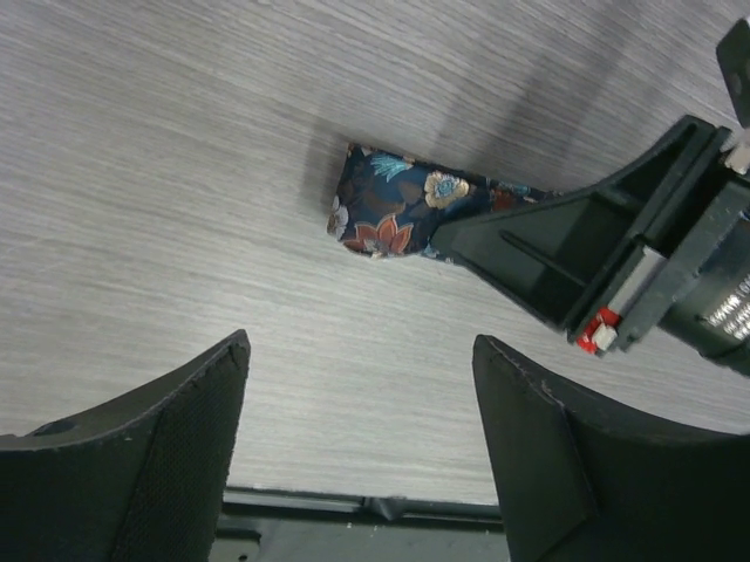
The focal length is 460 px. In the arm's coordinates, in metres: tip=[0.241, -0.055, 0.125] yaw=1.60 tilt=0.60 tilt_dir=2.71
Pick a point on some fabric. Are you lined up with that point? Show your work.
Fabric: pixel (391, 201)
Spot straight below the gripper: (306, 248)
Error right in the image ~ 0.034 m
Error up in the image ~ 0.031 m
Image right, in the arm's axes = (cos(yaw), sin(yaw)) = (cos(1.60), sin(1.60)) = (-0.029, 1.000)
Image up, in the arm's axes = (-sin(yaw), cos(yaw)) = (-1.000, -0.029)
Move = error right * image right + error up * image up = 0.034 * (-0.029, 1.000) + 0.031 * (-1.000, -0.029) = (-0.032, 0.033) m
Target = tip + move = (0.241, -0.055) + (-0.032, 0.033) = (0.209, -0.022) m
Length of the move = sqrt((-0.032)**2 + 0.033**2) = 0.046 m
Lined up (within 0.02 m)? 0.046 >= 0.02, so no
